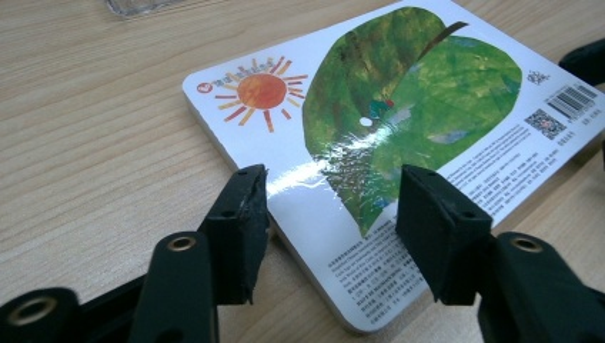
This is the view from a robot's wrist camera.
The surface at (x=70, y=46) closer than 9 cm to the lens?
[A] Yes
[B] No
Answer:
[B] No
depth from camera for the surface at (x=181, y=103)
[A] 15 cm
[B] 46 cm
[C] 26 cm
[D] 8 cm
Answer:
[A] 15 cm
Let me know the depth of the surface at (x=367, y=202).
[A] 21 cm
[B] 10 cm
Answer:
[B] 10 cm
